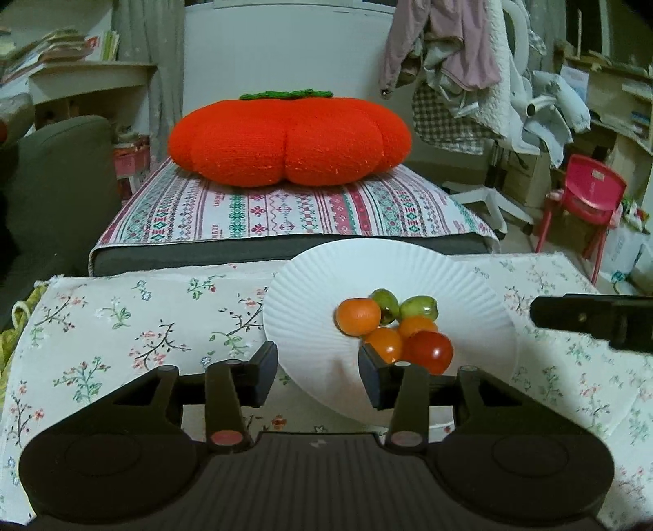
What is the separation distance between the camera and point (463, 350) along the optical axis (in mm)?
233

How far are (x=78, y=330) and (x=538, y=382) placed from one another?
0.439m

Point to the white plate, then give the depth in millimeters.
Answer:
[310,282], 276 millimeters

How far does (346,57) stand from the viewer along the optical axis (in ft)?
4.550

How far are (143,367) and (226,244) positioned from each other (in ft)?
0.538

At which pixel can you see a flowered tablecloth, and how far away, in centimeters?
(123, 327), 23.7 centimeters

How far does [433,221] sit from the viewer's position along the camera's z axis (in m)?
0.386

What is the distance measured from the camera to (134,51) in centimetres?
108.1

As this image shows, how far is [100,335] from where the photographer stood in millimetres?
223

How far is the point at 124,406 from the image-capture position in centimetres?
6.5

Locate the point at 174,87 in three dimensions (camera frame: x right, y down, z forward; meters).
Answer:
(-0.788, -1.063, 1.296)

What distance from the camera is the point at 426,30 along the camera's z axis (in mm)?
744

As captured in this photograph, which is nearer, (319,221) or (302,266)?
(302,266)

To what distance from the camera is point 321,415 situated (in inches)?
7.88

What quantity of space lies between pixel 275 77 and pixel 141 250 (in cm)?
159.0

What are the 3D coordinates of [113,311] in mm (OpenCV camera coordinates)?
(-194, 30, 242)

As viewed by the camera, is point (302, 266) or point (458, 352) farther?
point (302, 266)

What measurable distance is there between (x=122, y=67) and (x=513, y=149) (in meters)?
1.667

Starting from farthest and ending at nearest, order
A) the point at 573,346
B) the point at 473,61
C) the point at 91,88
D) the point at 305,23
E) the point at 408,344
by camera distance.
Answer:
the point at 305,23, the point at 91,88, the point at 473,61, the point at 573,346, the point at 408,344
